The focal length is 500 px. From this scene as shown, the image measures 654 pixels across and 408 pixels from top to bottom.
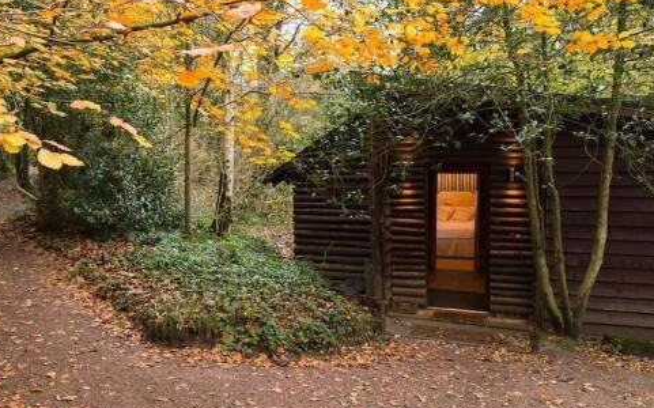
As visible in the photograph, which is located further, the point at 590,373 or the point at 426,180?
the point at 426,180

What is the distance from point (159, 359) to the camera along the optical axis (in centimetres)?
591

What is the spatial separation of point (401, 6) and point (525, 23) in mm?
2037

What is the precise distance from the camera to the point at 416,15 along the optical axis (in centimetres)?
563

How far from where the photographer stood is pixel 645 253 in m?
8.27

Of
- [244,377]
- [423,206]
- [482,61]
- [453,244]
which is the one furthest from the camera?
[453,244]

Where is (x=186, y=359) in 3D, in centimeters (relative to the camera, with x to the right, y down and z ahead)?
(-169, 188, 604)

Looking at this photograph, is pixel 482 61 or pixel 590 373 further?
pixel 482 61

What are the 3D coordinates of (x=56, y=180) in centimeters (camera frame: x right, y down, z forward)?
(-565, -50, 1039)

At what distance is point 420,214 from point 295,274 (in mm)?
2835

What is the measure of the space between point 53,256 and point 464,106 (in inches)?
312

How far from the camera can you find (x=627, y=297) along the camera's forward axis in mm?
8407

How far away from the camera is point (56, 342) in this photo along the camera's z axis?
19.8 feet

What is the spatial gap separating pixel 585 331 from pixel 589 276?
113 centimetres

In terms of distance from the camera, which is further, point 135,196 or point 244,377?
point 135,196

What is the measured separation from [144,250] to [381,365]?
15.4 feet

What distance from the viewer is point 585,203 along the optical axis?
861 cm

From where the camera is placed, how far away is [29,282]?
805cm

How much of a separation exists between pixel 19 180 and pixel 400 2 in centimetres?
1344

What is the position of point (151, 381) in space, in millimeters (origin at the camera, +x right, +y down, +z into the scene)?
(-1857, 1879, 5296)

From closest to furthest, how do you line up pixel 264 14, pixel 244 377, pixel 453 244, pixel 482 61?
1. pixel 264 14
2. pixel 244 377
3. pixel 482 61
4. pixel 453 244

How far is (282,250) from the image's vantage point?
12.6 m

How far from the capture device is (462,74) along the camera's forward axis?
285 inches
